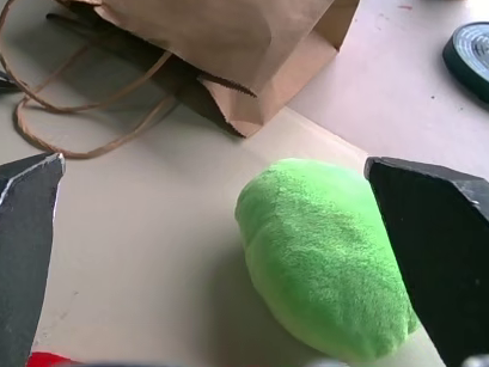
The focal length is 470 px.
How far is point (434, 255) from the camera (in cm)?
7.9
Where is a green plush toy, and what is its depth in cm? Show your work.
Pixel: (322, 265)
Edges: (285, 160), (356, 360)
Size in pixels = √((356 - 285)² + (360 - 160)²) = 212 px
True size ≈ 9.2 cm
Distance = focal length × true size / size in pixels = 470 × 9.2 / 212 = 20.4 cm
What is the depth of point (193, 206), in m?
0.264
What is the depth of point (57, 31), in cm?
36.7
